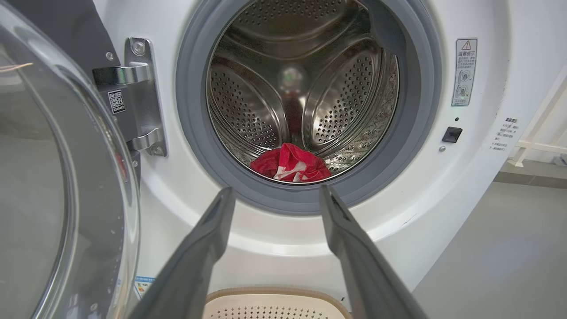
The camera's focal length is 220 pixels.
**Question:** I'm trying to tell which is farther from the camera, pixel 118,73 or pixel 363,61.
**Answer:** pixel 363,61

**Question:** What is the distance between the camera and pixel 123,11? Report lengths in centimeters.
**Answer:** 20.6 centimetres

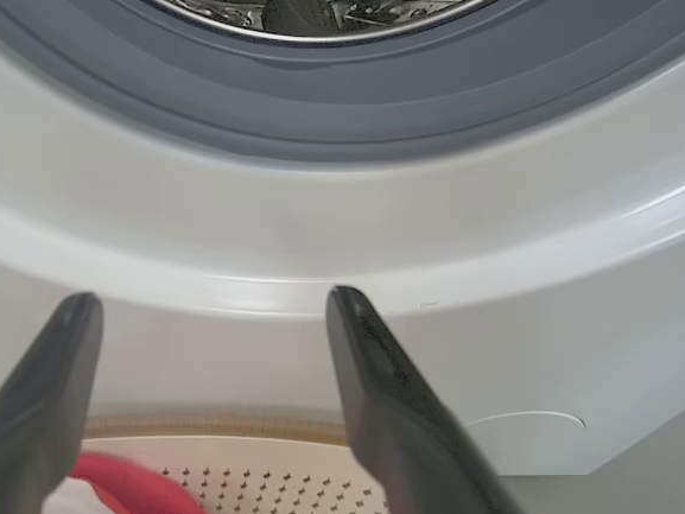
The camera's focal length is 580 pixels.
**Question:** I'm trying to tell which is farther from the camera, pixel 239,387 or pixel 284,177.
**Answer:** pixel 239,387

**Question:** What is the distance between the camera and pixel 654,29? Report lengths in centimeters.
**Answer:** 22.0 centimetres

